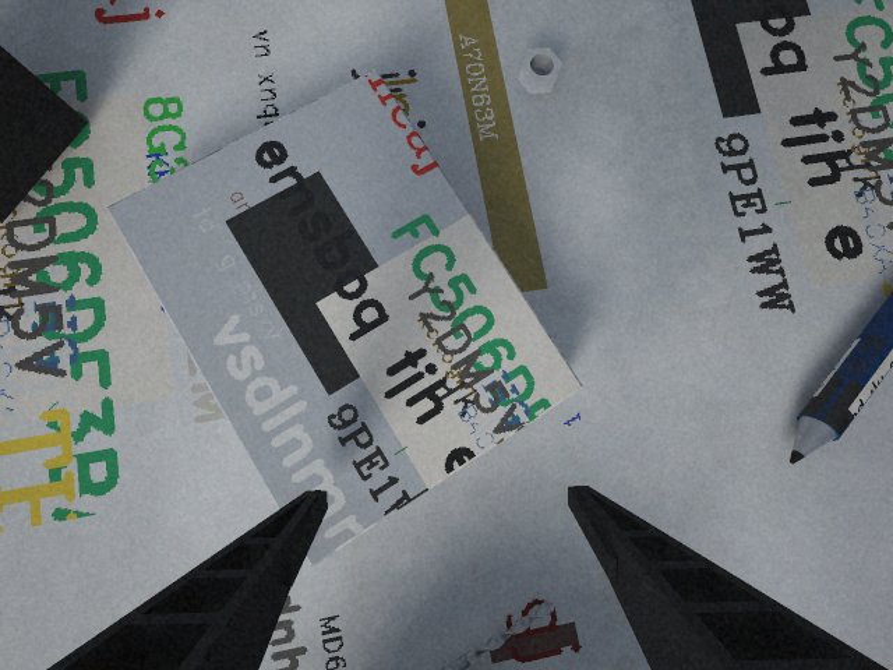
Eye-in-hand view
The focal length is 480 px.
What's the sideways correction so the jaws line up with the drill bit near 500,638 (centimetres)? -> right by 1.6 centimeters
gripper to the nut near 540,62 move?? left right up down fwd back
Measure in centimetres. -> right by 3.4 centimeters, then up by 13.0 centimeters, then forward by 6.9 centimeters
Quick sanity check: is the point at 595,320 closer than 5.2 centimeters to the end effector tips? (Y/N) -> N
Sideways distance, fingertips to the box near 343,307 (centimetres)? -> left by 2.9 centimeters
